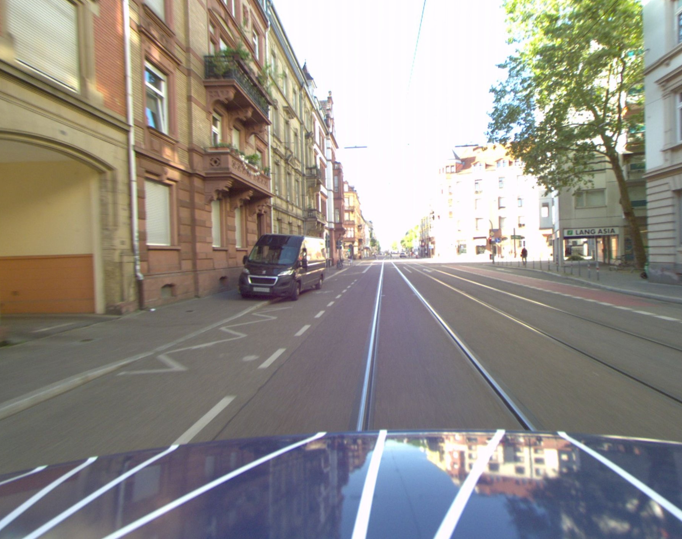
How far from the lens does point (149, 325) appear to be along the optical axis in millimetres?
9591

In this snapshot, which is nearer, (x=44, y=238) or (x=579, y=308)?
(x=579, y=308)

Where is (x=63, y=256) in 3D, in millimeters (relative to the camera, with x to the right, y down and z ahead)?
(-7176, -383, 10207)

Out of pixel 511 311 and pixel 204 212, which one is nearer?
pixel 511 311

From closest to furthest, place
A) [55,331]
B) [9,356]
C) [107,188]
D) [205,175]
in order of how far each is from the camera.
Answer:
1. [9,356]
2. [55,331]
3. [107,188]
4. [205,175]

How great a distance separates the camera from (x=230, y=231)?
52.5ft

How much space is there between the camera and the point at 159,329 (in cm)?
906

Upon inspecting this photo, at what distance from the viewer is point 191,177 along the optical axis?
13050 mm

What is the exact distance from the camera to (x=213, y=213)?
15.2m

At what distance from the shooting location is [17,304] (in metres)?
10.4

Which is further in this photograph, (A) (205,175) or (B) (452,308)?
(A) (205,175)

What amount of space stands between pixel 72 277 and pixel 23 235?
5.61 ft

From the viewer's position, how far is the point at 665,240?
1190 centimetres

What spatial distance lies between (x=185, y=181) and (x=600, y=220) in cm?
2883

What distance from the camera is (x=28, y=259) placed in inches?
407

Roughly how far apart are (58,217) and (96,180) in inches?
60.6

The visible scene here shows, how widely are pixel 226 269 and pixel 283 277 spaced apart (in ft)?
13.5

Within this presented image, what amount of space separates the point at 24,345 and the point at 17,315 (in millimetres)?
3588

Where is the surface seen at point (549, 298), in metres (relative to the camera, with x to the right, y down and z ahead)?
(6.99, 0.96, 10.81)

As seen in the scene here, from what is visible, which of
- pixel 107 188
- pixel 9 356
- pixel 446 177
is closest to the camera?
pixel 9 356

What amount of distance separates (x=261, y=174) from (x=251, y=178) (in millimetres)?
1276

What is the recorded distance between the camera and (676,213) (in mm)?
11350

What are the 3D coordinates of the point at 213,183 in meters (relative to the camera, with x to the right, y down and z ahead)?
(-4.64, -3.26, 13.68)
